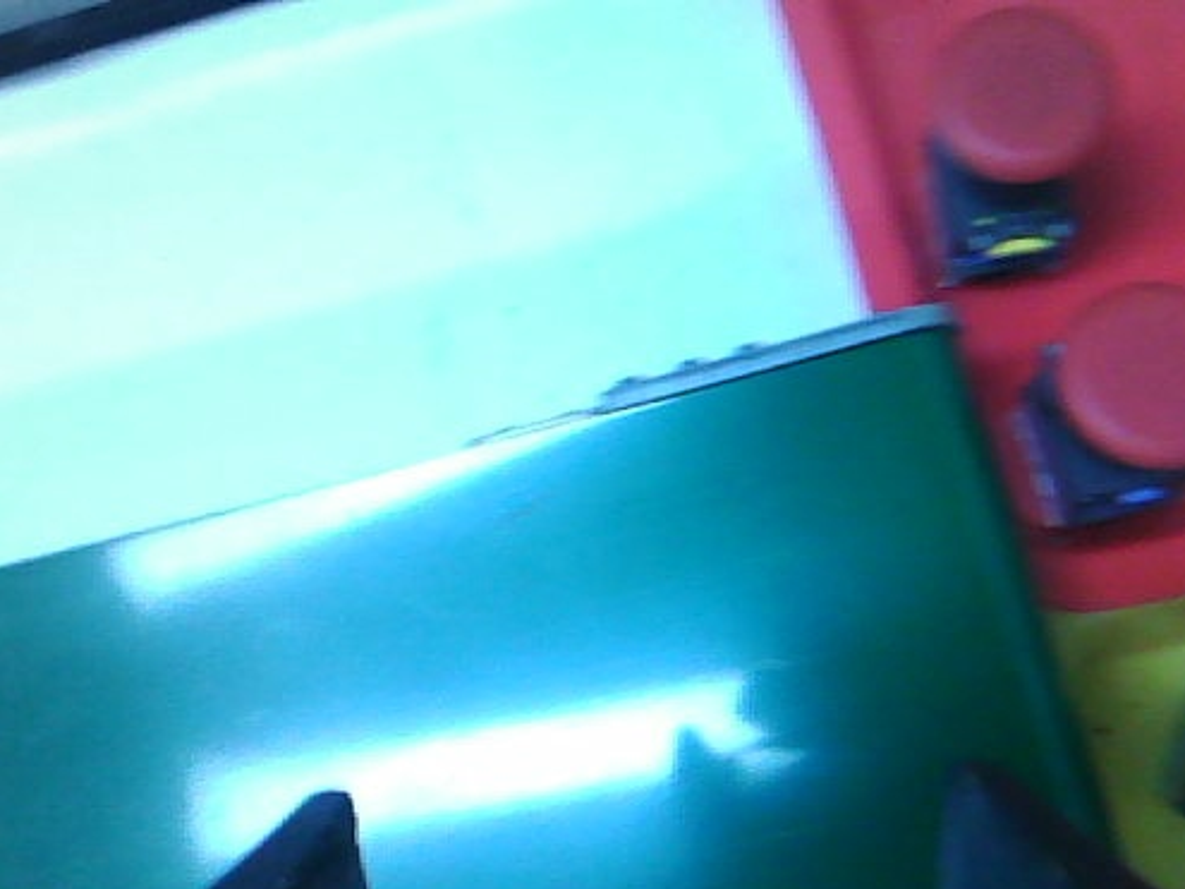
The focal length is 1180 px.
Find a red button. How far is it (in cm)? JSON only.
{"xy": [1021, 85], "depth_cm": 24.7}
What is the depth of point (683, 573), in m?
0.252
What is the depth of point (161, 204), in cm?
36.6
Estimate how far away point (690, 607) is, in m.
0.250
